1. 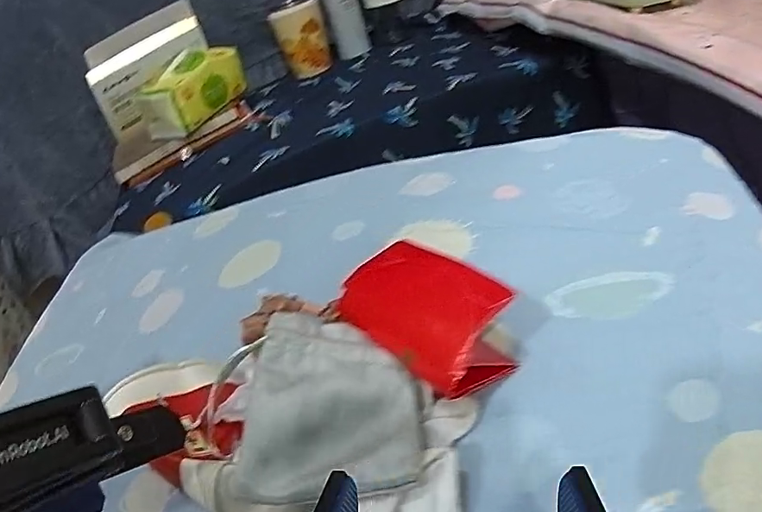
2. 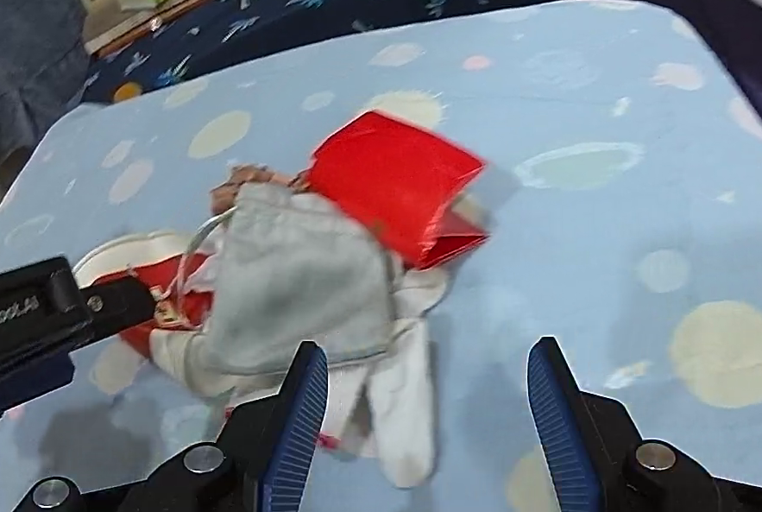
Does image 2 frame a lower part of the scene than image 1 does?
yes
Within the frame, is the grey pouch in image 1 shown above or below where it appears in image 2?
below
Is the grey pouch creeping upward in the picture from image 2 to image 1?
no
